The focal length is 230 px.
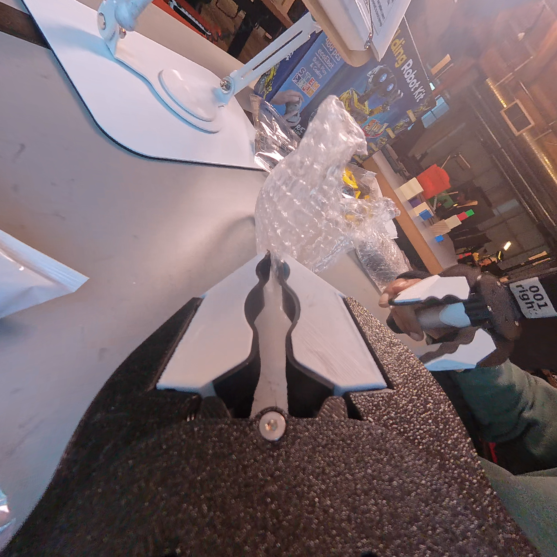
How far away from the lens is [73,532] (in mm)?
38

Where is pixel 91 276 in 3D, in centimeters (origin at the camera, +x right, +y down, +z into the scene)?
(-10.3, -0.1, 12.9)

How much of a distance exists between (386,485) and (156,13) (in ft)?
1.66

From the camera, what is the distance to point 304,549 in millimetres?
37

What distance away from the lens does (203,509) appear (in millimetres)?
41

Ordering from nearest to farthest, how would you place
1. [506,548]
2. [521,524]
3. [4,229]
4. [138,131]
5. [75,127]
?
[506,548], [4,229], [75,127], [138,131], [521,524]

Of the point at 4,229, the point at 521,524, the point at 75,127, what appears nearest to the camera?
the point at 4,229

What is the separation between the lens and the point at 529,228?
475.7 cm

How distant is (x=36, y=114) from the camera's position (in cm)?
14.8

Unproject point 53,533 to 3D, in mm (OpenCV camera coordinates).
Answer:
(-38, 44, 40)

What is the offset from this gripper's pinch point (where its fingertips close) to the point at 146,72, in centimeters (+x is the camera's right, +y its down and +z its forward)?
(-12.8, -18.7, 7.5)

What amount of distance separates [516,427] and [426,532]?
1.657 feet

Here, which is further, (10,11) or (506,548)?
(10,11)

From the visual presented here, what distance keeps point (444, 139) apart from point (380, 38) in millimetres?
6167

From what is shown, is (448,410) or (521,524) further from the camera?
(521,524)

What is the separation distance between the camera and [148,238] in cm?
16.2

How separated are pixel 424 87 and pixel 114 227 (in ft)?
2.03

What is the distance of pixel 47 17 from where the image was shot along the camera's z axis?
0.18m

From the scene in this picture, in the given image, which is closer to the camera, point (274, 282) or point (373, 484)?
point (373, 484)

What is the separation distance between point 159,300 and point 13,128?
127 millimetres

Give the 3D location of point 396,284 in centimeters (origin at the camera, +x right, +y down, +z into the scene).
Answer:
(13.6, 0.7, 27.0)

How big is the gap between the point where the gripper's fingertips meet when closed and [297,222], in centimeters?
2.5

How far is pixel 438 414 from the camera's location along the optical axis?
0.06 metres

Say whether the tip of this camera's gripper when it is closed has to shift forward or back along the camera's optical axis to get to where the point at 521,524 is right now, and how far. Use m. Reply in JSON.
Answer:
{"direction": "forward", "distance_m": 0.081}

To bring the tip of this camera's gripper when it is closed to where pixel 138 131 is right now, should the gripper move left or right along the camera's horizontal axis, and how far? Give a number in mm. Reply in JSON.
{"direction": "left", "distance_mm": 116}

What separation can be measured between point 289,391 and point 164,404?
0.14 meters

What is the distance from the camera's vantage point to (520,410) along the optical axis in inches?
14.01
